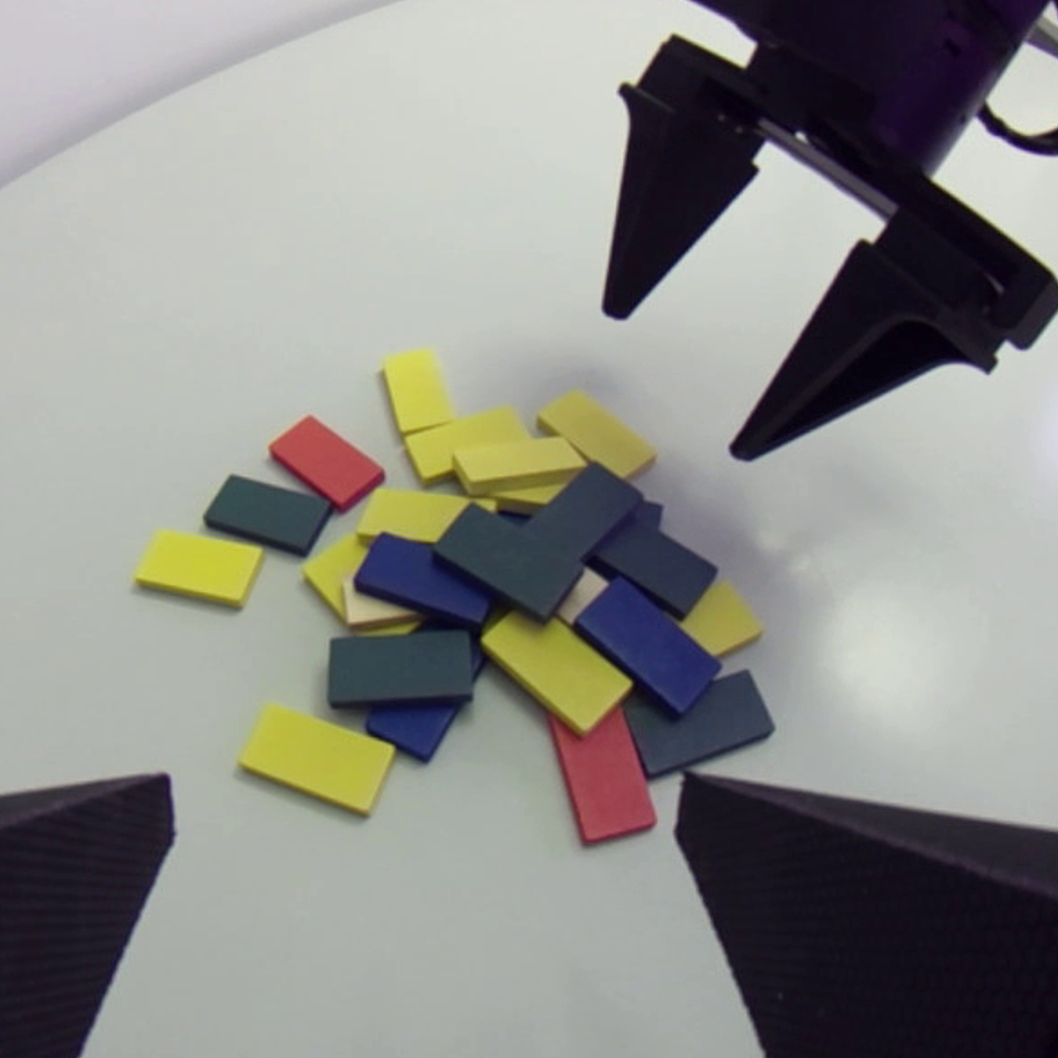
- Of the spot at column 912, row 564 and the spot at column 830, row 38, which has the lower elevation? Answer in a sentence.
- The spot at column 912, row 564 is lower.
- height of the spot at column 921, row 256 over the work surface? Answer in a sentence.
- Its height is 0.118 m.
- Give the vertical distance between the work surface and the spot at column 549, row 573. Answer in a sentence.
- Its height is 0.020 m.
